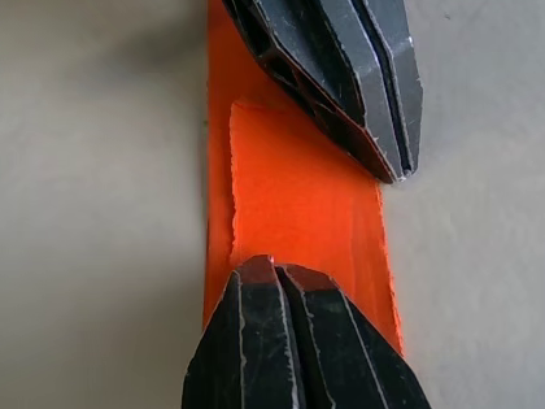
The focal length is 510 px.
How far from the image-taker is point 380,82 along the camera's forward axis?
0.347ft

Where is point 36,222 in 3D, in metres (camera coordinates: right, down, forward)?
(-0.055, 0.004, 0.116)

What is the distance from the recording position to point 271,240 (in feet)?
0.37

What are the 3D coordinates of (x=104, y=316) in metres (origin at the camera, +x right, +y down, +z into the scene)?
(-0.036, 0.024, 0.107)

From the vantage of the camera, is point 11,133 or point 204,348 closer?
point 204,348

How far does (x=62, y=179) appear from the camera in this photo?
0.393 feet

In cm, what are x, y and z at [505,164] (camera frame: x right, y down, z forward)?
(5.4, -0.9, 12.0)

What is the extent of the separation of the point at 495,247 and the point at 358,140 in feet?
0.12

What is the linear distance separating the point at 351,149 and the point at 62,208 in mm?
69

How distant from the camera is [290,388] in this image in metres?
0.06

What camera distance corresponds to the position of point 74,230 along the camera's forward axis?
115 millimetres

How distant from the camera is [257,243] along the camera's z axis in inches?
4.46

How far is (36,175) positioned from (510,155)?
11.3 centimetres

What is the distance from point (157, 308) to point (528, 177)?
3.49 inches

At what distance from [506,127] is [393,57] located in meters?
0.04

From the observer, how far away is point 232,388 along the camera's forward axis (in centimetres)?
6.1

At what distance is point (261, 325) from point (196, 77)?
0.08 m

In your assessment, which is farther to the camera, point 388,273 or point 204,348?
point 388,273

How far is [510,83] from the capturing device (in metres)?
0.13

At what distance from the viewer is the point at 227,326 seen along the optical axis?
0.231ft

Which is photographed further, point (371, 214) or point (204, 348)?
point (371, 214)
